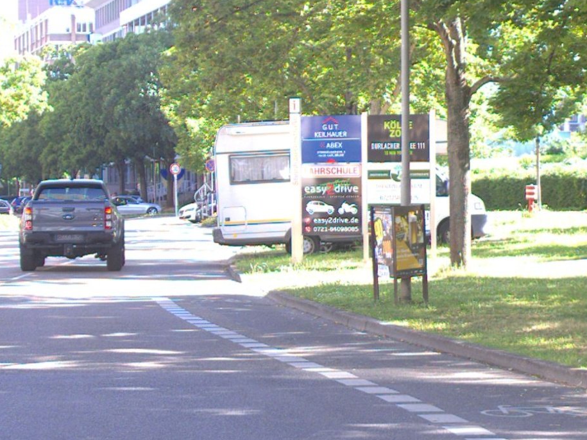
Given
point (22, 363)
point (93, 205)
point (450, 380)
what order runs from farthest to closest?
1. point (93, 205)
2. point (22, 363)
3. point (450, 380)

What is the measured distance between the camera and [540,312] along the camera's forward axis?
25.7 meters

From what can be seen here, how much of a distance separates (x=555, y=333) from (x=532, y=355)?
8.84 ft

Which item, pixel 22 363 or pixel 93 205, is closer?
pixel 22 363

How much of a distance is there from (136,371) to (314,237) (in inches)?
900

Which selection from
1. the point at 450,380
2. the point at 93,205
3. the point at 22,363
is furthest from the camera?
the point at 93,205

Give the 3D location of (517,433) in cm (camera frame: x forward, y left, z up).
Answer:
(1403, -143, -136)

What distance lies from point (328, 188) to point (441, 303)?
1445 centimetres

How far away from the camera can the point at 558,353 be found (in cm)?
2002

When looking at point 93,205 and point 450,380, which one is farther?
point 93,205

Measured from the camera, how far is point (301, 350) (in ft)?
71.2

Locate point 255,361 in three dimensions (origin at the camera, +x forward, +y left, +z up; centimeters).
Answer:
(2020, 35, -129)

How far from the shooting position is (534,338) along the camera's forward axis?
854 inches

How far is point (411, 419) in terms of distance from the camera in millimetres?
14881

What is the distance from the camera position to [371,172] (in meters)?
41.5

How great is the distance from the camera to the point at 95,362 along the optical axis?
19887 mm

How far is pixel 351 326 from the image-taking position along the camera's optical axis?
25.5 m

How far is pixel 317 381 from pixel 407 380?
816mm

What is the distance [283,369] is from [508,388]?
277cm

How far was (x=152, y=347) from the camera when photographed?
72.0 ft

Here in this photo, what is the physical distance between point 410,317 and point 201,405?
31.7 ft

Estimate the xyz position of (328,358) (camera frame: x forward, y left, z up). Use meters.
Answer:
(20.74, -0.33, -1.30)

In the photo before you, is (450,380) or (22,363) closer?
(450,380)
